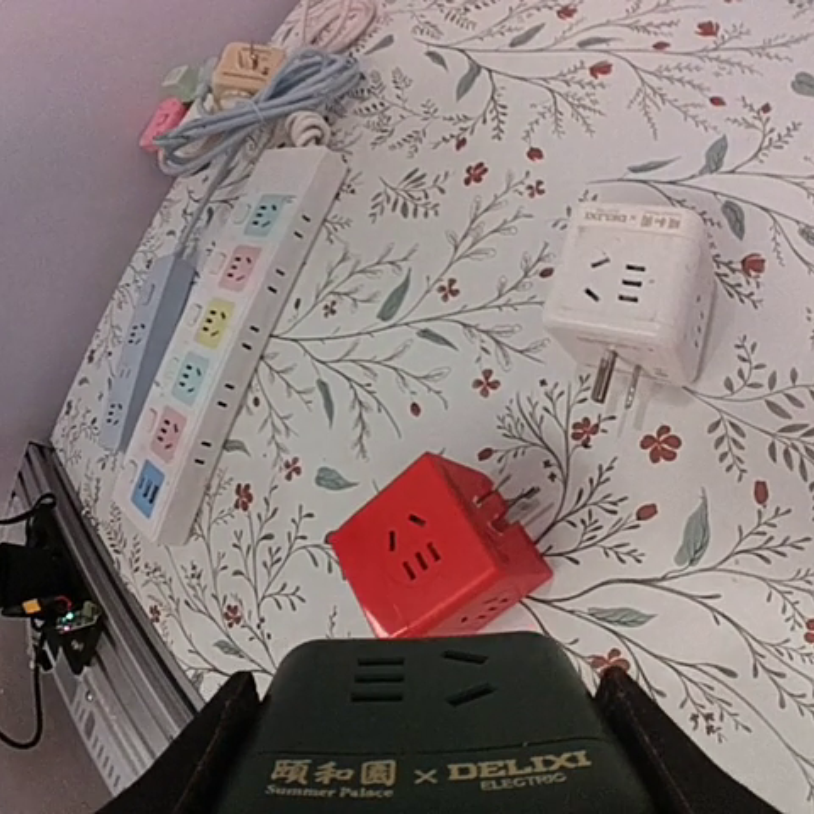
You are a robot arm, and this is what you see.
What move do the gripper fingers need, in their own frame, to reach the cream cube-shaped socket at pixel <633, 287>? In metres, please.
right by 0.076, then up by 0.043, then forward by 0.134
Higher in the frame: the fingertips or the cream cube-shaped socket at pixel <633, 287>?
the cream cube-shaped socket at pixel <633, 287>
